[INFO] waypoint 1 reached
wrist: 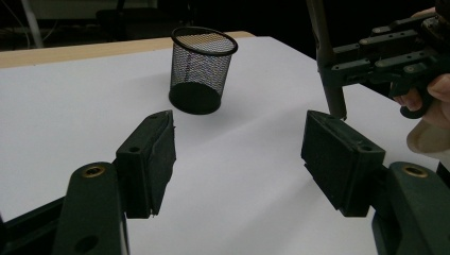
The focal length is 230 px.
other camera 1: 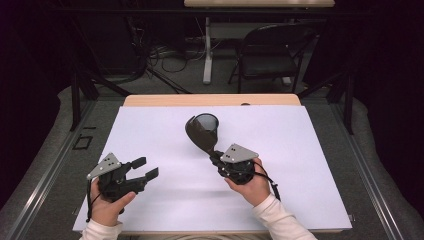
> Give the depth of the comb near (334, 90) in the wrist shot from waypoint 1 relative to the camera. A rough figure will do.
Its depth is about 10 in.
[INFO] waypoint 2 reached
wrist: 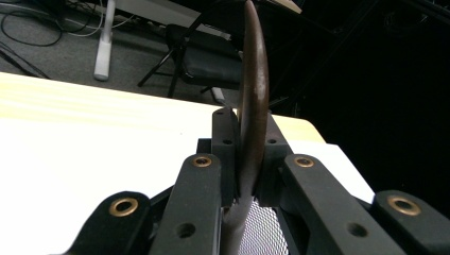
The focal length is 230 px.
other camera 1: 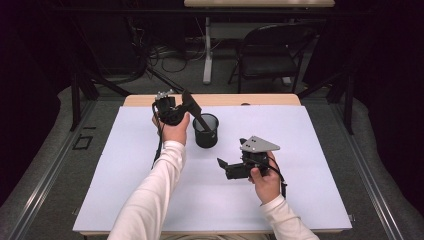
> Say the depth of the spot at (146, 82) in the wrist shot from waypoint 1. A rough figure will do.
The camera is 15 in from the spot at (146, 82) in the wrist shot from waypoint 1.
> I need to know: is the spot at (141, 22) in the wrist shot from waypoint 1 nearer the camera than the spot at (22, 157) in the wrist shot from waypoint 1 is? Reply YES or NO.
NO
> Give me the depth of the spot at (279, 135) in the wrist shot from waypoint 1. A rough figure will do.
It's roughly 14 in from the lens.
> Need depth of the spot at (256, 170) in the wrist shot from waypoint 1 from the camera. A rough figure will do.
The spot at (256, 170) in the wrist shot from waypoint 1 sits about 11 in away.
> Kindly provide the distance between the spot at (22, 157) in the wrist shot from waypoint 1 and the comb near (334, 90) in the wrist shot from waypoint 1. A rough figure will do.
Estimated: 13 in.
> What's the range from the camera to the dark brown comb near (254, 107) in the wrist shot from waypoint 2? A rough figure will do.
That's 3 in.
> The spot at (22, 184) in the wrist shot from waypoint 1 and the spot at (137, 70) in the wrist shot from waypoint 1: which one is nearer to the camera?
The spot at (22, 184) in the wrist shot from waypoint 1 is in front.
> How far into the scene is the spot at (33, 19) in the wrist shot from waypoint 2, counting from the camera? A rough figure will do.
52 in from the camera.
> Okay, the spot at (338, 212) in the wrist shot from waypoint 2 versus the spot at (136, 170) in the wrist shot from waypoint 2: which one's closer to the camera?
The closer one is the spot at (338, 212) in the wrist shot from waypoint 2.
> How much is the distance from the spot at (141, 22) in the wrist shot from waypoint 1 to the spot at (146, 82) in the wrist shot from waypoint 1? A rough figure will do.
The distance is about 36 in.
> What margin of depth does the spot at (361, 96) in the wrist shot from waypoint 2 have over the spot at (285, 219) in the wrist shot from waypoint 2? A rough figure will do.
by 42 in
